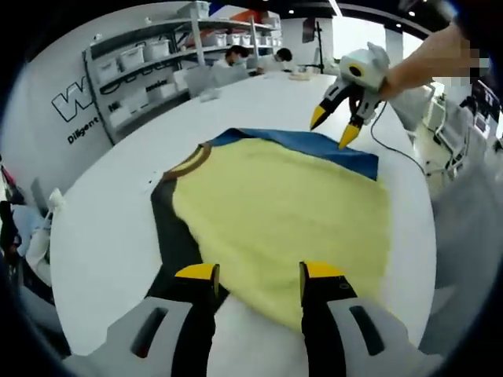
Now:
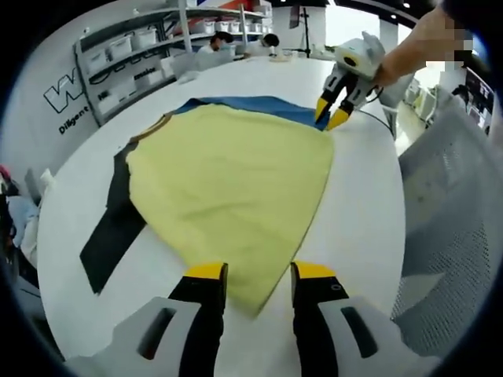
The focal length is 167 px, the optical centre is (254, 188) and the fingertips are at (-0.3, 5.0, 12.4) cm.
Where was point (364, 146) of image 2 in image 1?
[399, 186]
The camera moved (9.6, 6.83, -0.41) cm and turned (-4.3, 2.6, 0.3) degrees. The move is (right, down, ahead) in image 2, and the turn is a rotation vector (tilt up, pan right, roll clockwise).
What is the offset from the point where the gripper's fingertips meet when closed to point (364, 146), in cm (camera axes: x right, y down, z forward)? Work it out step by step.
Match in image 1: (399, 186)
Lens distortion: too large to triangulate
Estimated depth ≈ 24.0 cm
Right of the camera ≈ 19.1 cm
Down from the camera ≈ -7.3 cm
Offset = (right, down, depth) - fingertips = (19.1, -7.3, 24.0) - (-0.3, 5.0, 12.4) = (19.4, -12.3, 11.6) cm
Between the fingers? no
